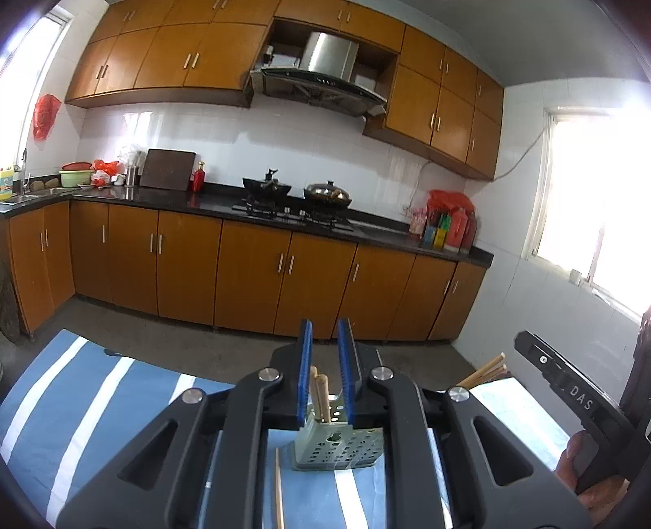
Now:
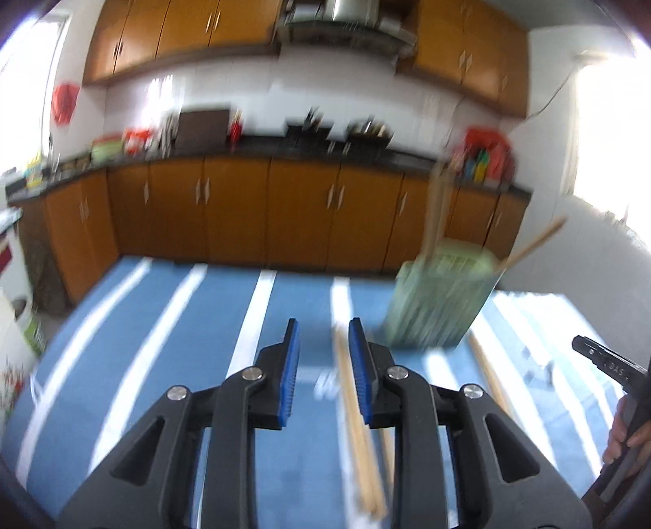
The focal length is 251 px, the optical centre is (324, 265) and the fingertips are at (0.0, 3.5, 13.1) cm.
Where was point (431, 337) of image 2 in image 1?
[339, 462]
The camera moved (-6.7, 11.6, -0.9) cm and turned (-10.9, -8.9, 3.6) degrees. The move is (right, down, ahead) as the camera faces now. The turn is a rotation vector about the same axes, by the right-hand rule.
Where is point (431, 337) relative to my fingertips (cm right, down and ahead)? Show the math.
In image 1: (339, 462)
Lens distortion: too large to triangulate
Depth ≈ 32.5 cm
Right of the camera ≈ 15.2 cm
Down from the camera ≈ 10.4 cm
Offset = (right, down, depth) - fingertips = (15.2, 10.4, 32.5) - (0.0, 3.5, 13.1) = (15.2, 6.9, 19.4) cm
Between the fingers? no
